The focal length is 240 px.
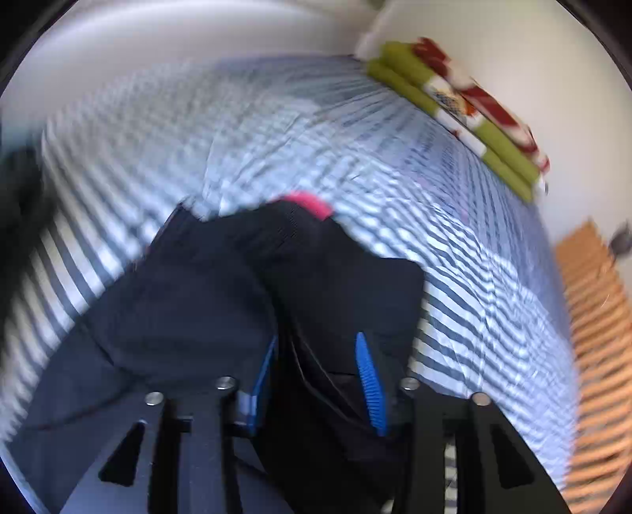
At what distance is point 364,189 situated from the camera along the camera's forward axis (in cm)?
26.0

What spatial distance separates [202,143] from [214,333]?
21.7cm

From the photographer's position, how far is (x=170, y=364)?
11.3 centimetres

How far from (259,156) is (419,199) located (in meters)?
0.212

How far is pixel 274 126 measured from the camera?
0.282 m

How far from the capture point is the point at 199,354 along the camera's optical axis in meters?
0.122

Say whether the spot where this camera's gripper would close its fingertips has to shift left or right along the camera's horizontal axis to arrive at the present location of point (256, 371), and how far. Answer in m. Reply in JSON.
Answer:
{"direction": "left", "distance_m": 0.022}

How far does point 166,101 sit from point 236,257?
1.014 ft

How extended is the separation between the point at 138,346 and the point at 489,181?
82.2cm

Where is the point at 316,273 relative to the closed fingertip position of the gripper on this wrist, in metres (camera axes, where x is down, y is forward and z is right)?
(-0.034, 0.041, 0.000)

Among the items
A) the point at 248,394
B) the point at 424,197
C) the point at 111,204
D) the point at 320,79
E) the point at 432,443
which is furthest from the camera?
the point at 320,79

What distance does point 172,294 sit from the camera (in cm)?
13.2

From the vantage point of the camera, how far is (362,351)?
0.326 ft

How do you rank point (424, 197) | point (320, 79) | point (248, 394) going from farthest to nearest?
point (320, 79)
point (424, 197)
point (248, 394)

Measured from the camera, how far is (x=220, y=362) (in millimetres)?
123

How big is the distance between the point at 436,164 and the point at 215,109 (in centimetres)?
41.1

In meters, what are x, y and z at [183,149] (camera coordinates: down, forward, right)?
(-0.133, 0.213, -0.144)

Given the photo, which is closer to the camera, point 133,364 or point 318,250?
point 133,364

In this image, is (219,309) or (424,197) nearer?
(219,309)

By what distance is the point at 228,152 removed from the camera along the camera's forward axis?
22.9 centimetres

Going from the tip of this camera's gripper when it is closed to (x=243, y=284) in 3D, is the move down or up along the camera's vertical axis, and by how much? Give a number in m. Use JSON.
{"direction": "up", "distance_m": 0.028}

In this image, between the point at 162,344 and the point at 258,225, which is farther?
the point at 258,225

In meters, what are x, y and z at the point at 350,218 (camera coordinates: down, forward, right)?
(-0.050, 0.227, 0.034)

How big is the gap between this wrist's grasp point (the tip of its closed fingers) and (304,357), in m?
0.022

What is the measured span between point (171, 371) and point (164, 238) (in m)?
0.094

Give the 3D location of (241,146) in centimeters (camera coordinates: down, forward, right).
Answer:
(-13.9, 23.9, -8.3)

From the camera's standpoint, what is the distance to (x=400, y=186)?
29.3 centimetres
